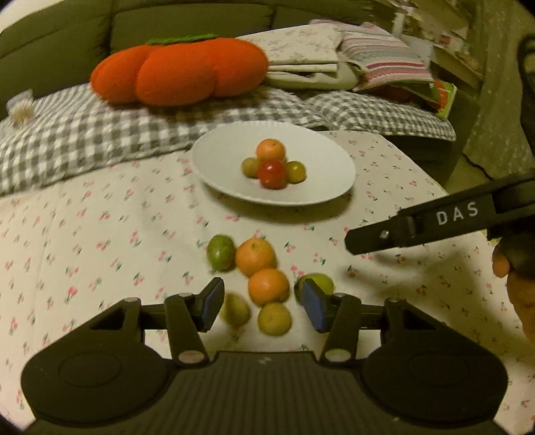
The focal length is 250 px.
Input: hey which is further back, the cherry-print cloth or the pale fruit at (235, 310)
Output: The cherry-print cloth
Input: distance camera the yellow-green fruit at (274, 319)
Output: 0.18 metres
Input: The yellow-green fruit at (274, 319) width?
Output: 0.03 metres
